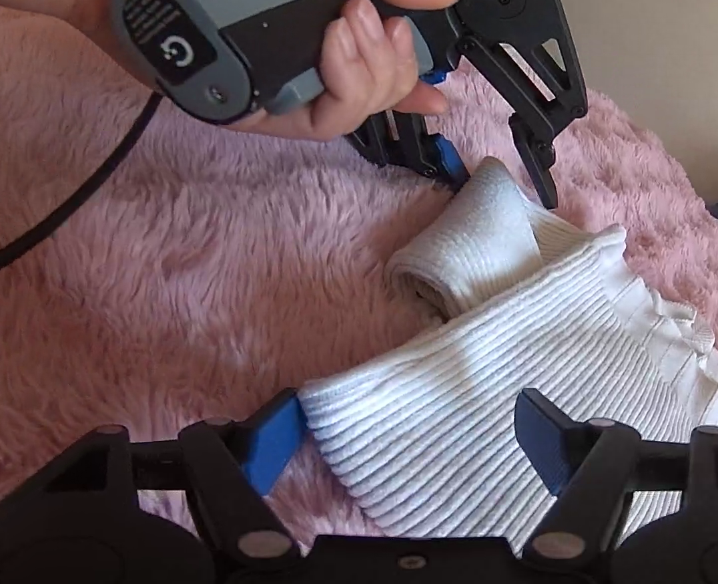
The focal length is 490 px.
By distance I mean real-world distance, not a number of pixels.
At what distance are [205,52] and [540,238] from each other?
24.7 centimetres

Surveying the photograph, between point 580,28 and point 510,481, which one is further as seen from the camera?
point 580,28

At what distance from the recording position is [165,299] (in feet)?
0.508

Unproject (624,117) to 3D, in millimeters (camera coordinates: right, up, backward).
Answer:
(461, 308, -743)

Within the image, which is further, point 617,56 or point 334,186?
point 617,56

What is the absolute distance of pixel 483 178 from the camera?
0.269m

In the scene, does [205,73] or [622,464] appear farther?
[205,73]

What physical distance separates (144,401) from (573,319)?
8.57 inches

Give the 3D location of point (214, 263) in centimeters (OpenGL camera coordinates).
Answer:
(-5.2, 1.0, -17.2)

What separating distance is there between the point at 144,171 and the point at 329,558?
164mm

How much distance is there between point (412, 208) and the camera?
0.248 meters

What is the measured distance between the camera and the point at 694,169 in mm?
1333

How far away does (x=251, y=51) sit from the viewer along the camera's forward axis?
0.107m

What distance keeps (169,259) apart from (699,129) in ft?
5.666

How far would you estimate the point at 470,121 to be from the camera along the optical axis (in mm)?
342

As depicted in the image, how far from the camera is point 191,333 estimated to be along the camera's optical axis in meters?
0.154

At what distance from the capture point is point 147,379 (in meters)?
0.138

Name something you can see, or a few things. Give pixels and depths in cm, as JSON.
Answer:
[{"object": "pink blanket", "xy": [142, 280], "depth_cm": 15.3}]
